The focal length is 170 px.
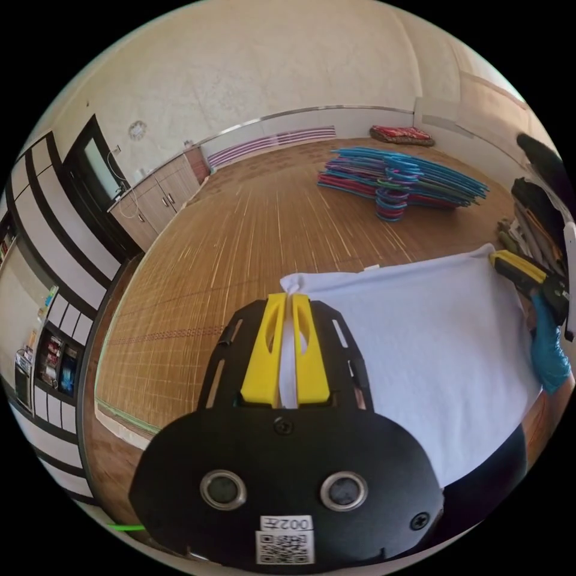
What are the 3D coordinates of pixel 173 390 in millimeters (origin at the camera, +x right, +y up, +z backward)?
(-215, -177, -235)

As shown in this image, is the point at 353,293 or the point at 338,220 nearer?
the point at 353,293

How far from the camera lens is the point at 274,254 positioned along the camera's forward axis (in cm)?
38.5

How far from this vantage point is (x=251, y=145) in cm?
136.8

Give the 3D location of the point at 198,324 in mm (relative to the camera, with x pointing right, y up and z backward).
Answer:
(-191, -64, -315)

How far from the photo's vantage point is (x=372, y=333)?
0.210 metres

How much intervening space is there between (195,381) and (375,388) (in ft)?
0.917

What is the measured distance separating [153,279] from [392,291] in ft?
2.216

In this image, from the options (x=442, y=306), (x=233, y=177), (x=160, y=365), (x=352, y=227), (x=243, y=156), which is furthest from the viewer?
(x=243, y=156)

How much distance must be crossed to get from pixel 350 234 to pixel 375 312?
0.218 metres

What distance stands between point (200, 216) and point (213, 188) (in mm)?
500

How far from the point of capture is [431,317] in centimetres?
19.3

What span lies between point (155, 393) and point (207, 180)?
166.3cm

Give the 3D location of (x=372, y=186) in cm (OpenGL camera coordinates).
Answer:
(24.8, 32.5, -42.1)

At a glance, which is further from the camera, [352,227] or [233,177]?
[233,177]

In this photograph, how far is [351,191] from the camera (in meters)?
0.494

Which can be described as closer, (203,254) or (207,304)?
(207,304)

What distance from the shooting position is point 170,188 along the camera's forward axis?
4.017 feet

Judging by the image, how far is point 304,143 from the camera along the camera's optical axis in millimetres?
1378

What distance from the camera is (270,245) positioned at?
411mm

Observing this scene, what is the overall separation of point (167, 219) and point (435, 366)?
2225 millimetres

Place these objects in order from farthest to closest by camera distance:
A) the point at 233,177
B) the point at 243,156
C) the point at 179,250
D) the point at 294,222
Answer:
the point at 243,156 > the point at 233,177 > the point at 179,250 > the point at 294,222

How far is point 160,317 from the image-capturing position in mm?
353
